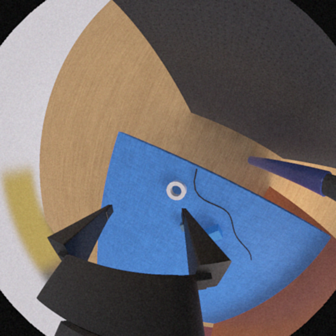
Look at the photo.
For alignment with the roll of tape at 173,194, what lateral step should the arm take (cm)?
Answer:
The left-right offset of the roll of tape at 173,194 with respect to the end effector is 4.3cm to the right.
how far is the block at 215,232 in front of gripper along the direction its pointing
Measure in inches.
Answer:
The gripper's remaining advance to be level with the block at 215,232 is 4.8in.
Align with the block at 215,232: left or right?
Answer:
The side of the gripper that the block at 215,232 is on is the right.
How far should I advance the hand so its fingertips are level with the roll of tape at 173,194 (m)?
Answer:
To be level with the roll of tape at 173,194, the gripper must still advance 0.193m.
